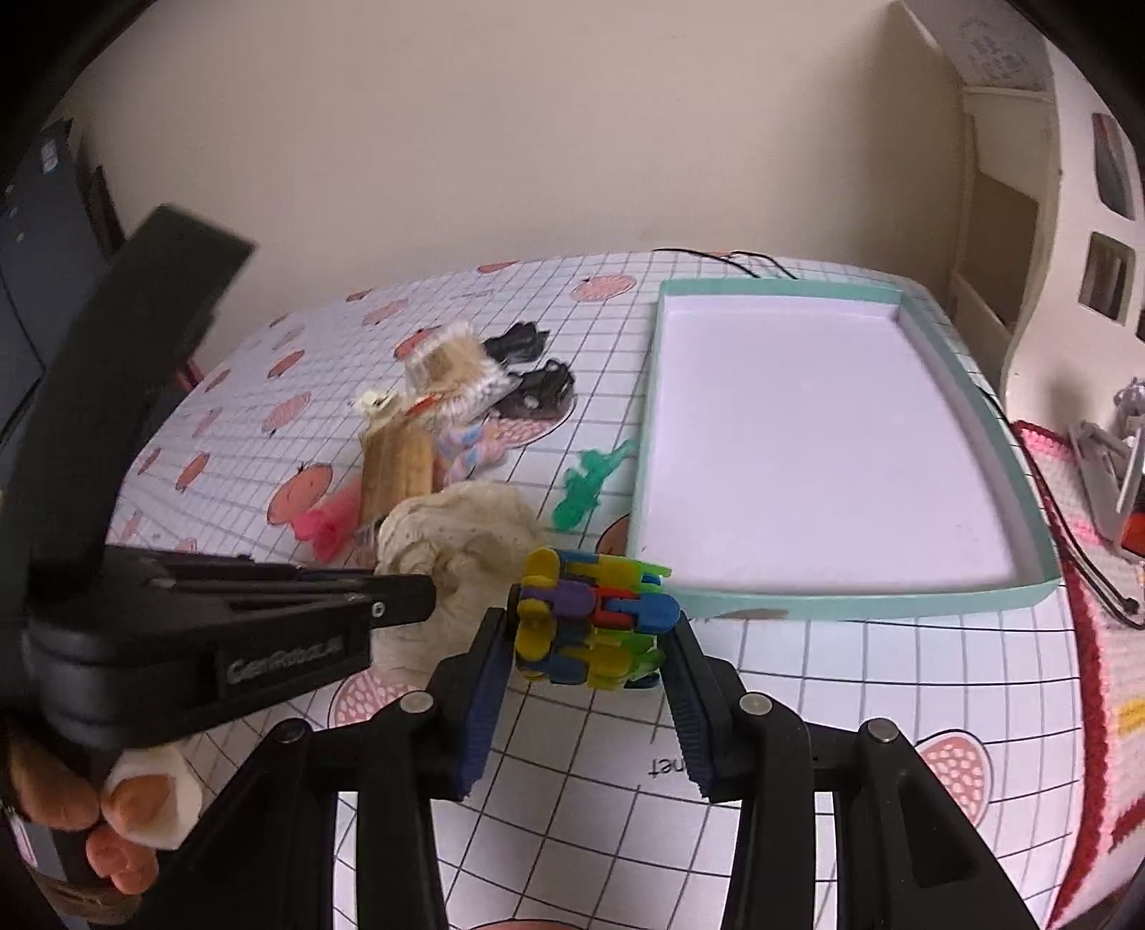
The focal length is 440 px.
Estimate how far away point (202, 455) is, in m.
0.43
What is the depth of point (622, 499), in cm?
24.0
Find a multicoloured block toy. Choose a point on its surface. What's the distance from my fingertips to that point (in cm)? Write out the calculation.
Where the fingertips would meet: at (583, 625), depth ≈ 12.9 cm
Multicoloured block toy: at (590, 614), depth ≈ 10.4 cm
Ahead = object depth - fingertip depth = 10.4 - 12.9 = -2.5 cm
Right of the fingertips ≈ 0.1 cm
Down from the fingertips ≈ -1.0 cm
Distance = sqrt(ahead^2 + right^2 + down^2) = sqrt((-2.5)^2 + 0.1^2 + (-1.0)^2) = 2.7 cm
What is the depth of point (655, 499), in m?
0.23
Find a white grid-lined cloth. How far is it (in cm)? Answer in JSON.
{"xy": [586, 825], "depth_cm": 13.9}
